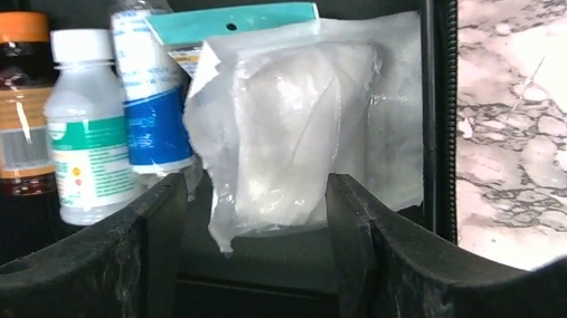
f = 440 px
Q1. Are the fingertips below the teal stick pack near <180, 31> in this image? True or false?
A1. True.

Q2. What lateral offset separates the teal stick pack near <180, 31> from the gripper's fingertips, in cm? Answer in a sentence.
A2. To line the gripper up with the teal stick pack near <180, 31>, it needs to move 3.6 cm left.

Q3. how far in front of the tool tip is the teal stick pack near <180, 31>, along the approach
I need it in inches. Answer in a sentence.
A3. To be level with the teal stick pack near <180, 31>, the gripper must still advance 3.3 in.

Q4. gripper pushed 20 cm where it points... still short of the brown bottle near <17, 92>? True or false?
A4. false

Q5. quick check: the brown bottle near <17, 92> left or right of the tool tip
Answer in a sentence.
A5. Horizontally, the brown bottle near <17, 92> is offset from the gripper to the left.

